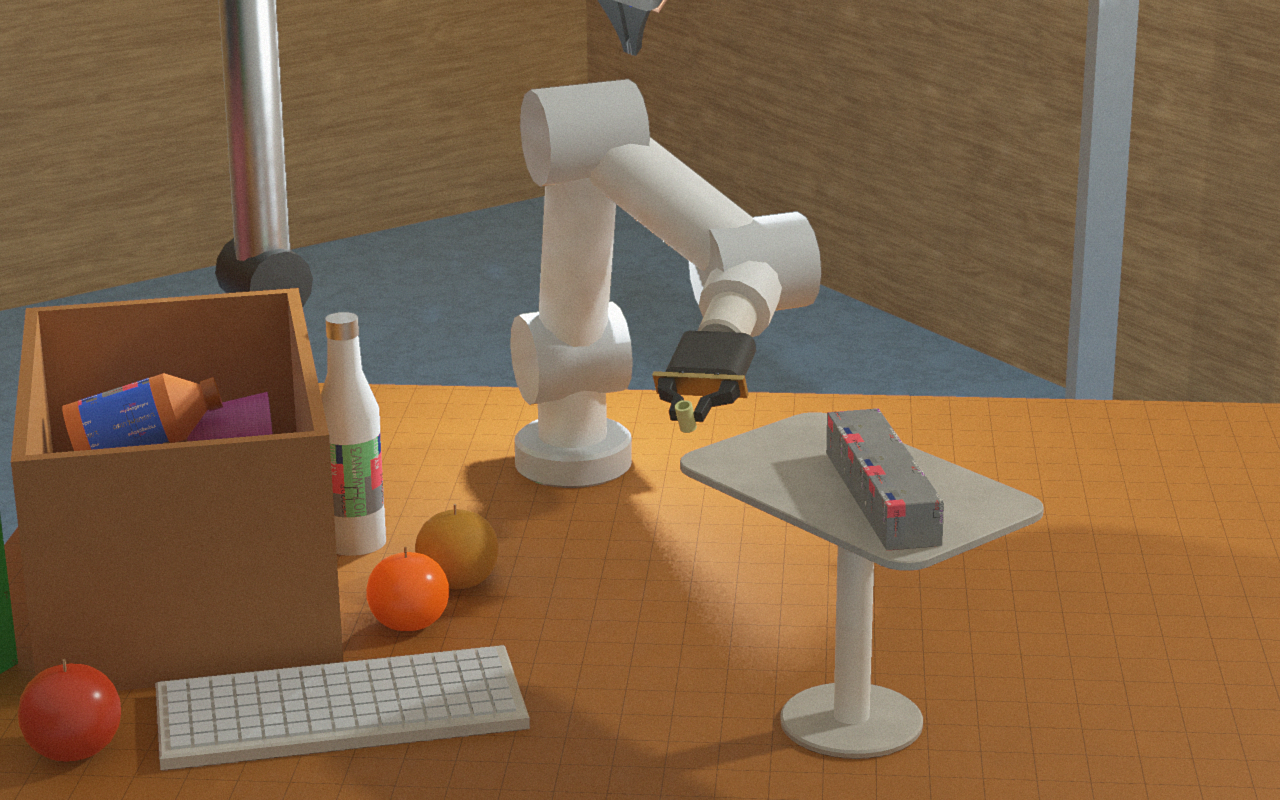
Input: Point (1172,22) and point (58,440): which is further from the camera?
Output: point (1172,22)
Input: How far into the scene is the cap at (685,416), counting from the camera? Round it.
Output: 2.2 meters
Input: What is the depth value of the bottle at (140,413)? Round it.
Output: 2.3 meters
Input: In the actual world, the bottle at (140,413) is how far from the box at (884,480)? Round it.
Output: 0.8 meters
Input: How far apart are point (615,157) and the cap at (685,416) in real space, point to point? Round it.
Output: 0.3 meters
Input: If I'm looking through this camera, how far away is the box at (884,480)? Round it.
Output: 1.9 meters
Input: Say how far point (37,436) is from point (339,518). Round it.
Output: 0.3 meters
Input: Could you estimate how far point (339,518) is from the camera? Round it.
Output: 2.3 meters
